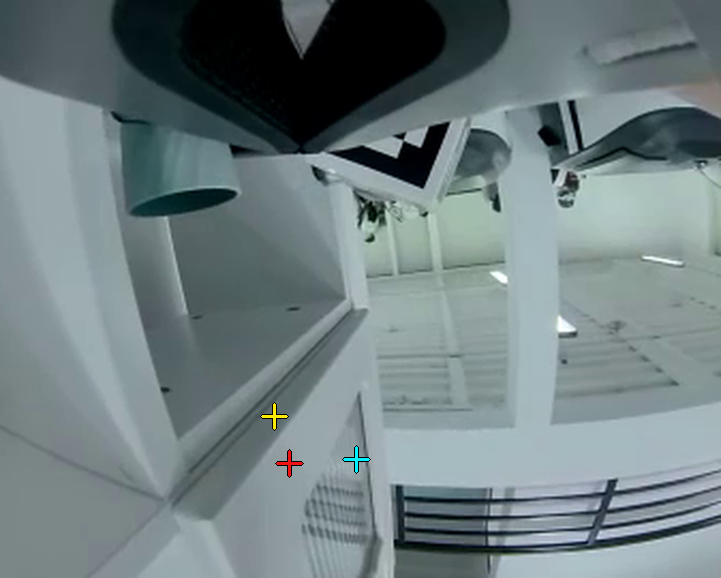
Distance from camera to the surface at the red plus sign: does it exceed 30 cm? no
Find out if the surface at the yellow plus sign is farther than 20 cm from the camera no
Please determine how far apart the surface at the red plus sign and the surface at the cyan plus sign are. They're about 17.3 cm apart.
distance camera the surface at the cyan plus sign 29.5 cm from the camera.
